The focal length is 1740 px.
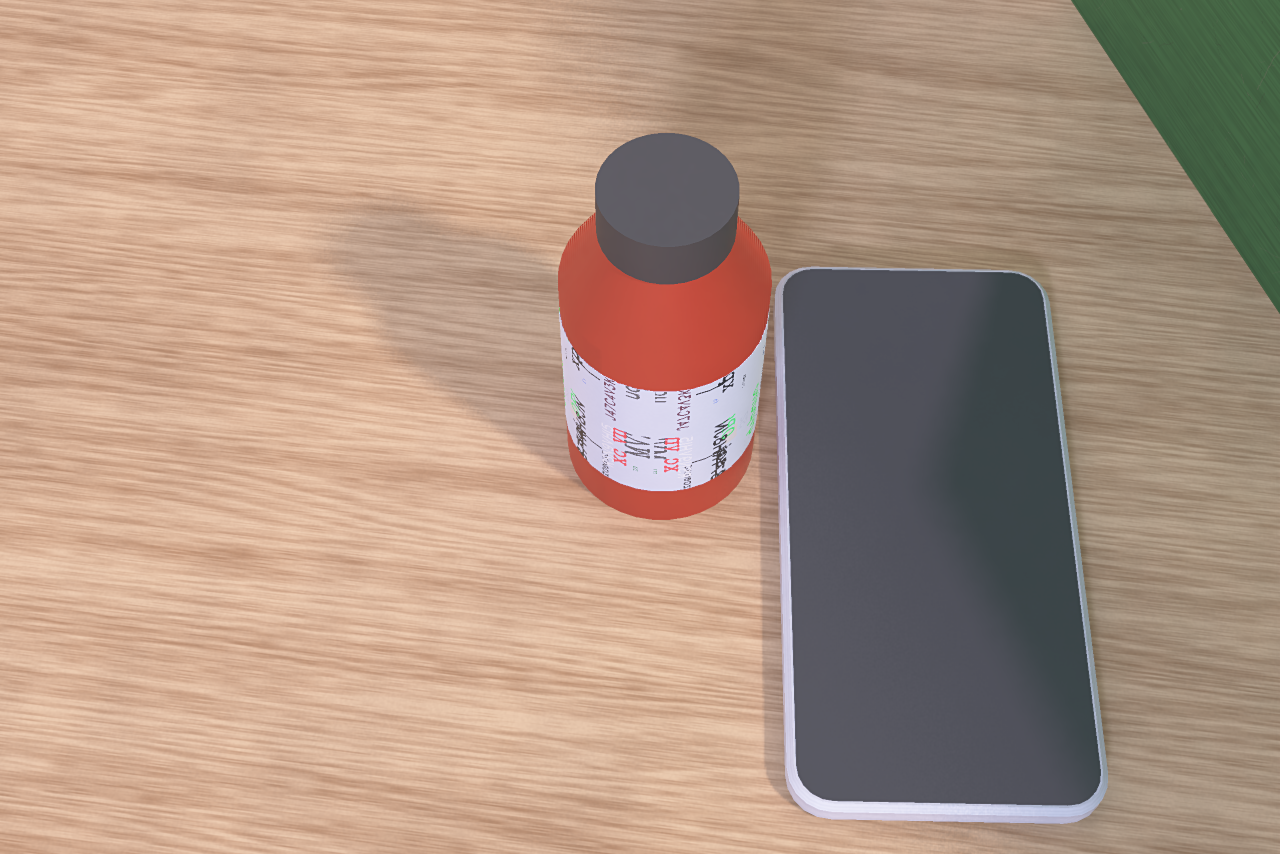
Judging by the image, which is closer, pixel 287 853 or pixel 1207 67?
pixel 287 853

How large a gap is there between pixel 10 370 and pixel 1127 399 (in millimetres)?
292

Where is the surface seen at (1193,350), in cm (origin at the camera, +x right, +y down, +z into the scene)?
(14.6, -2.0, 46.1)

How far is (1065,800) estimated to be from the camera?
389 millimetres

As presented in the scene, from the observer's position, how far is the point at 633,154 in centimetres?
36.5

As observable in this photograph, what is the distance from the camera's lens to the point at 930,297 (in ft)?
1.509

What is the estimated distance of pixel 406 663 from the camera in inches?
16.33

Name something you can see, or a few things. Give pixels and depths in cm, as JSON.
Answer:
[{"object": "phone", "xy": [930, 552], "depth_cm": 42.1}]

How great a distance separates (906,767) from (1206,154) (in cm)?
19.9

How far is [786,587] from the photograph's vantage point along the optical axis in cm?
41.7

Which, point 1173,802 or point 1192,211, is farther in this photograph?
point 1192,211

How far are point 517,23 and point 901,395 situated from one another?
0.171 meters

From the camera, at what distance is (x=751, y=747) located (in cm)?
40.4

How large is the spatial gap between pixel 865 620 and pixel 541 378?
108 mm

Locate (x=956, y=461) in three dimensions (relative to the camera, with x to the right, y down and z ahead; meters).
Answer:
(0.079, 0.009, 0.434)

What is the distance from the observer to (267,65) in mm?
512

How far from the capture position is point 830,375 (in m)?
0.447

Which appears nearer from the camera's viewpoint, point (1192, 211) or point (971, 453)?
point (971, 453)
